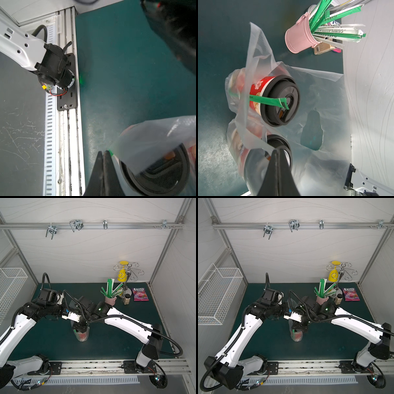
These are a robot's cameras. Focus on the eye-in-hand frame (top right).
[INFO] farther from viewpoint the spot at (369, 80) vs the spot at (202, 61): The spot at (369, 80)
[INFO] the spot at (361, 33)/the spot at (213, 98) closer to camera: The spot at (213, 98)
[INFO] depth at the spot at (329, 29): 35.3 centimetres
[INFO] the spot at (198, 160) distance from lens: 22.8 centimetres
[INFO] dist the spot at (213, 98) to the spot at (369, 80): 73.4 centimetres
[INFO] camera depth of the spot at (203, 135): 23.5 centimetres
